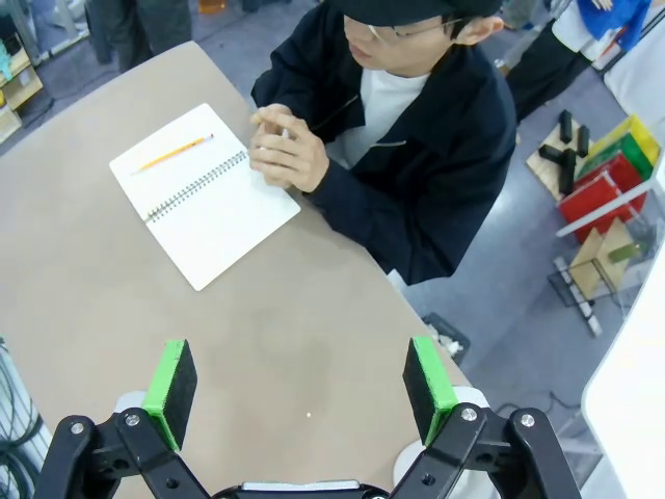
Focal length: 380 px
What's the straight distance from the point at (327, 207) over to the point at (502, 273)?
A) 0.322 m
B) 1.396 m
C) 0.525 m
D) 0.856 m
B
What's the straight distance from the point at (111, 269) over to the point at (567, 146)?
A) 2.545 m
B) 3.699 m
A
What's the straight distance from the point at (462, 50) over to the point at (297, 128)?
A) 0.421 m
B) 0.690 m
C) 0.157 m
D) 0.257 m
D
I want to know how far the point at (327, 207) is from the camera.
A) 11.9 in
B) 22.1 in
B
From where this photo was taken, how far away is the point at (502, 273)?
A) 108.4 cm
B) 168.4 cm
B
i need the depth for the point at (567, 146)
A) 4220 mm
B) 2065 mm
B
